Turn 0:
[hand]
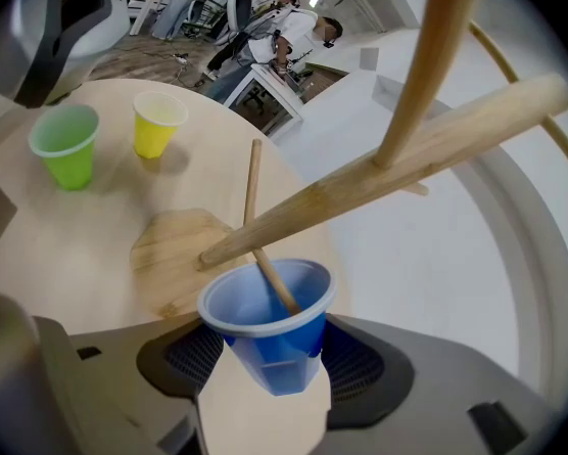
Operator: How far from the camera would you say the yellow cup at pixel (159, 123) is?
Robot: 12.3 cm
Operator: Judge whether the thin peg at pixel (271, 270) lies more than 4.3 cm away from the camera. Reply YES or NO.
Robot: YES
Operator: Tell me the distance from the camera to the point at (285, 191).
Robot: 44.4 cm
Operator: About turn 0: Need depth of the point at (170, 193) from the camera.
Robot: 18.6 cm
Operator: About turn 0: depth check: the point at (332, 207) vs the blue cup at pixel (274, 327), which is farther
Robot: the point at (332, 207)
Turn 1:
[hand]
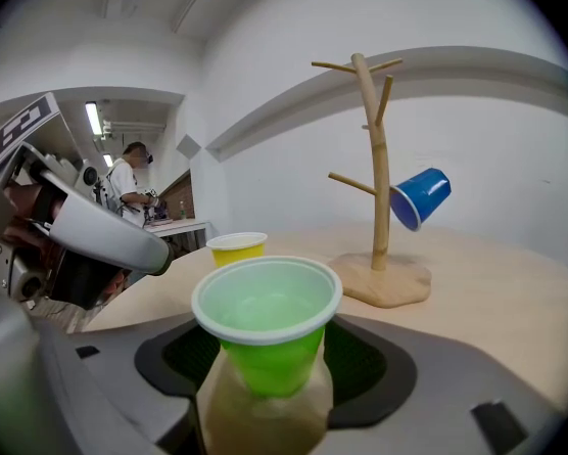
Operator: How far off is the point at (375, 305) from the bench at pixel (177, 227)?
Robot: 134.0 cm
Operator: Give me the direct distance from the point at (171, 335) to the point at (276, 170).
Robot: 108.4 cm
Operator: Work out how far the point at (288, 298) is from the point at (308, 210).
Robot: 88.4 cm
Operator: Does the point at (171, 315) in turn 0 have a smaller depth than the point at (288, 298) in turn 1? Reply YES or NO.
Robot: NO
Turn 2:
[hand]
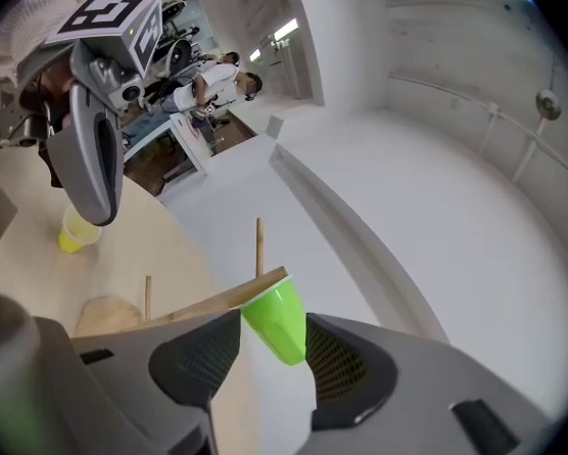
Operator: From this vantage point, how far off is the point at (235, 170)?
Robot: 144.5 cm
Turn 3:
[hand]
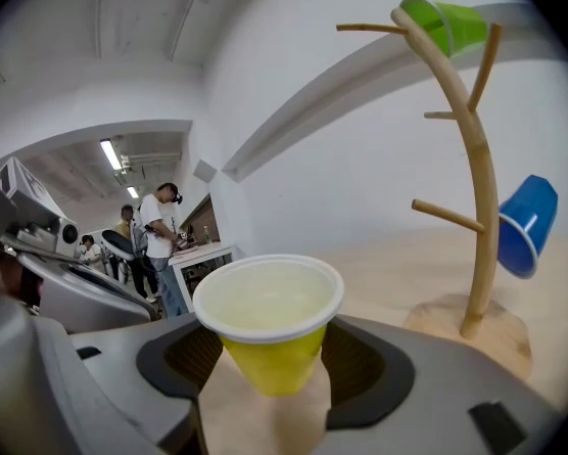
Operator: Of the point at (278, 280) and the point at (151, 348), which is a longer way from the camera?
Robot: the point at (278, 280)
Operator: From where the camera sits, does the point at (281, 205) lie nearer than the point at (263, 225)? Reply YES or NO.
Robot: YES
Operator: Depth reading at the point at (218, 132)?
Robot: 128.4 cm
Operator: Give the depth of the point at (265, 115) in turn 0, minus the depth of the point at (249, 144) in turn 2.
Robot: 99.1 cm
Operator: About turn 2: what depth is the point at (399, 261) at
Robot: 52.5 cm
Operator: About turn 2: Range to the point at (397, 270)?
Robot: 54.6 cm
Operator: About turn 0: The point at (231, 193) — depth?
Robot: 27.8 cm
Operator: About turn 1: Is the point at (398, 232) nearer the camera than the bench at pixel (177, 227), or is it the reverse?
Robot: the point at (398, 232)
